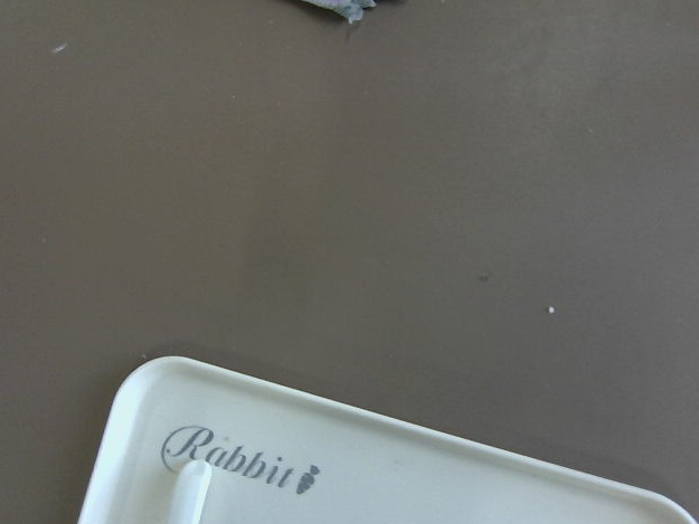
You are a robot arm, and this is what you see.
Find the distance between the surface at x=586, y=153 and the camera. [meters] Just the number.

0.279

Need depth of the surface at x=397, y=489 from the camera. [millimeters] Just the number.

266

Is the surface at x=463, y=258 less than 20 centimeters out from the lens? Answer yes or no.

No

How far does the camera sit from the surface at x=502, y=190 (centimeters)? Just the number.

28.2

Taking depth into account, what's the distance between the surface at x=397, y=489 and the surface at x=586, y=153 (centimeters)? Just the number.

20.5

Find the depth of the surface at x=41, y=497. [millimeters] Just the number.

293

